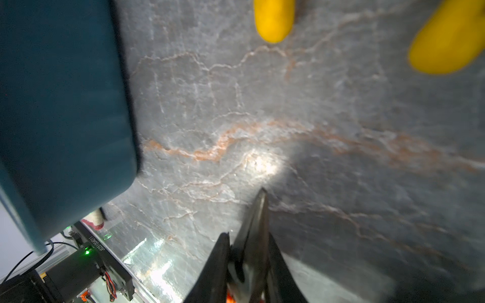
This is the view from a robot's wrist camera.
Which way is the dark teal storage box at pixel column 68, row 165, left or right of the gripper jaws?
left
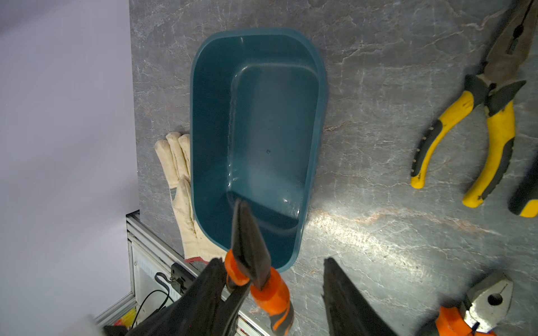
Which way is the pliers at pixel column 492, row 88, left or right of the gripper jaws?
right
